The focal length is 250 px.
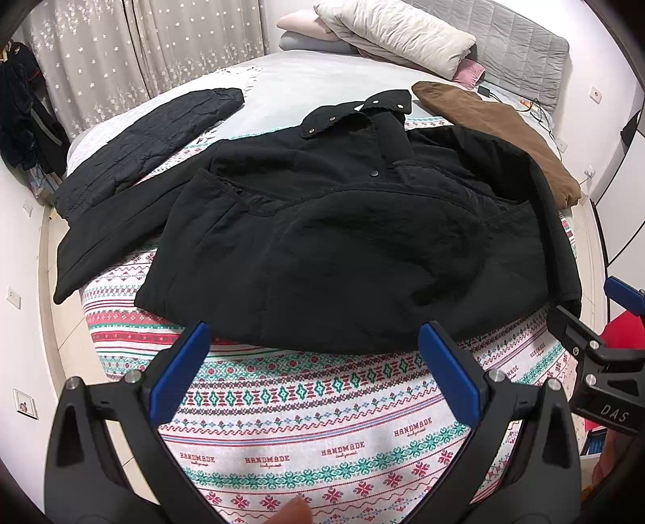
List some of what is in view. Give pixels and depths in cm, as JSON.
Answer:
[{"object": "patterned blanket", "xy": [323, 423], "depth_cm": 17.7}, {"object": "black jacket", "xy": [343, 242], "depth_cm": 19.0}]

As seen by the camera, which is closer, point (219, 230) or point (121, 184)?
point (219, 230)

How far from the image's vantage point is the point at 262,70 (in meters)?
0.934

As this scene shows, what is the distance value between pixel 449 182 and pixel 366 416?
24.4cm

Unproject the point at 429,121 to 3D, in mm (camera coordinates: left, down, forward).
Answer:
(-305, -350, 531)

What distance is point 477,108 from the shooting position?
550 millimetres

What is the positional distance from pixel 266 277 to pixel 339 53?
1592 mm

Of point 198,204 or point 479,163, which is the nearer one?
point 198,204

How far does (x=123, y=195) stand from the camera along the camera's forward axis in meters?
0.363

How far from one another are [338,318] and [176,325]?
179 mm

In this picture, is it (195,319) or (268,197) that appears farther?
(268,197)

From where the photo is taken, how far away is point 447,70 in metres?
0.846

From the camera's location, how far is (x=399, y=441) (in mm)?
162

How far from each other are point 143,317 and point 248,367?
15.0 centimetres

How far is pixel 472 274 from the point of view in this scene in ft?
0.676

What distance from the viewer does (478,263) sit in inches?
8.44

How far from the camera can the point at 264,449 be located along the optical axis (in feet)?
0.528

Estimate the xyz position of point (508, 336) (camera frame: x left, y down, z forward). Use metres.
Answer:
(-0.229, 0.097, 0.211)
